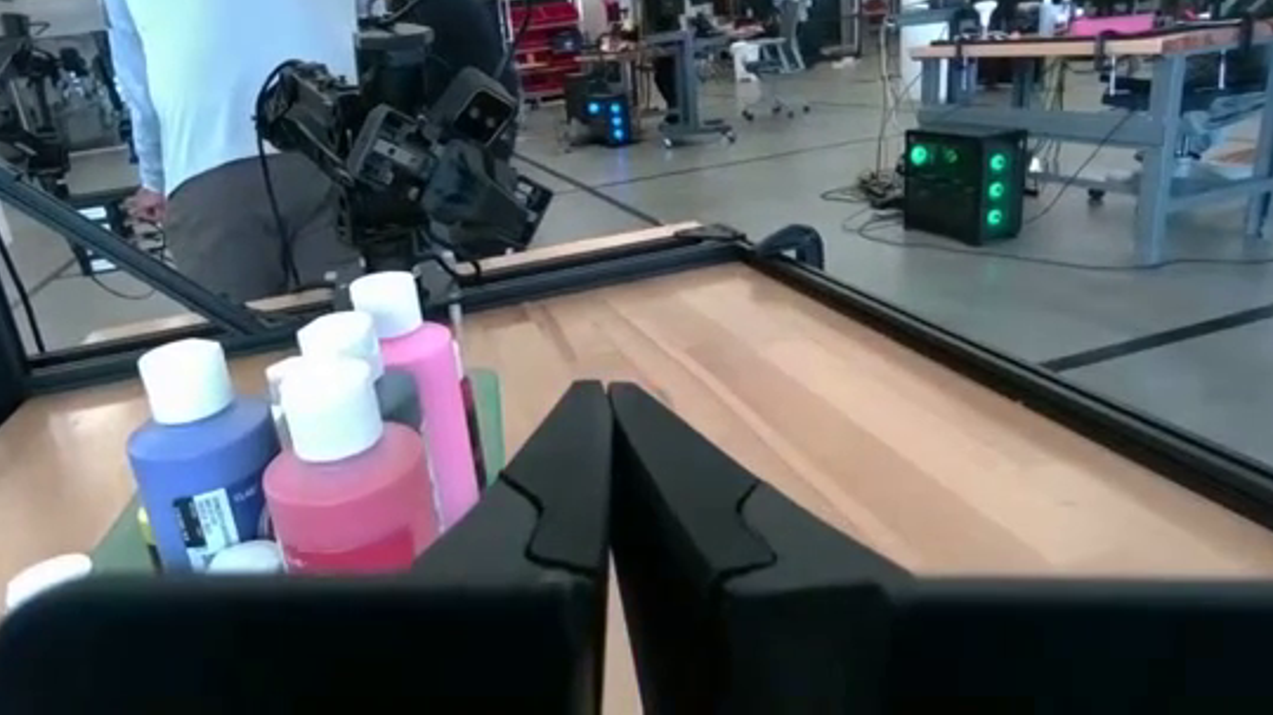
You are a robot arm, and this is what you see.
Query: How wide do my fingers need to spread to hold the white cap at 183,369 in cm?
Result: 2.8
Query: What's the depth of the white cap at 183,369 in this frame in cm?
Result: 26.3
